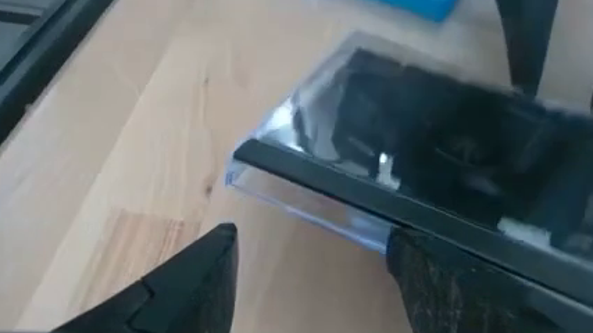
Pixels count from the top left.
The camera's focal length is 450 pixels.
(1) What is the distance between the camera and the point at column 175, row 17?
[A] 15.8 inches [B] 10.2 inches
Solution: B
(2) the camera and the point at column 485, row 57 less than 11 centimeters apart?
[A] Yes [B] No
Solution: B
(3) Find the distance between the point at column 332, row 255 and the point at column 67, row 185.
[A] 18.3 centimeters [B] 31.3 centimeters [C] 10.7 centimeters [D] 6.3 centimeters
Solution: C
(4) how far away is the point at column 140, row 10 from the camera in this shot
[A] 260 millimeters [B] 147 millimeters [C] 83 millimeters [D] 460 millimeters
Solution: A
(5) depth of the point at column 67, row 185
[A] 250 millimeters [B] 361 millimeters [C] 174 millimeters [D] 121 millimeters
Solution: C
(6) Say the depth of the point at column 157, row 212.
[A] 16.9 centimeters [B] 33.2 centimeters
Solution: A
